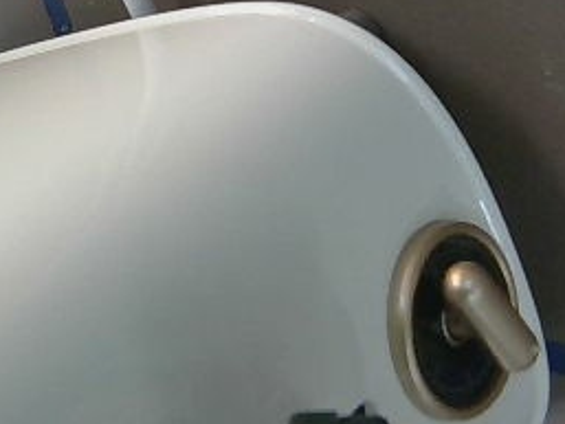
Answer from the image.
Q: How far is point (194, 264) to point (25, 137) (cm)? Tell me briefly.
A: About 5.6 centimeters.
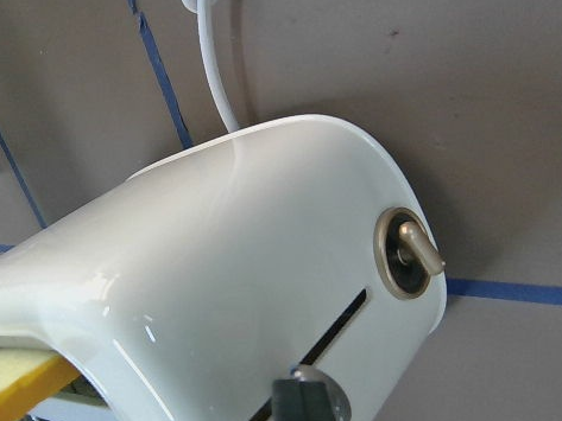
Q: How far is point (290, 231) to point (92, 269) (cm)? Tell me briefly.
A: About 7.0 centimeters.
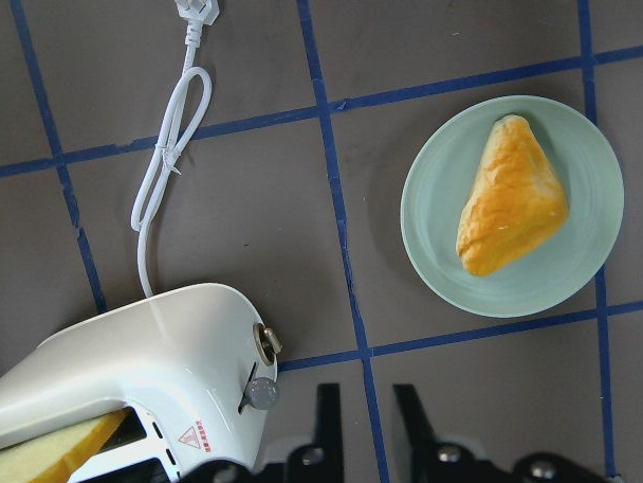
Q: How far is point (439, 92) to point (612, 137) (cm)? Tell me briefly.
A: About 16.6 centimeters.
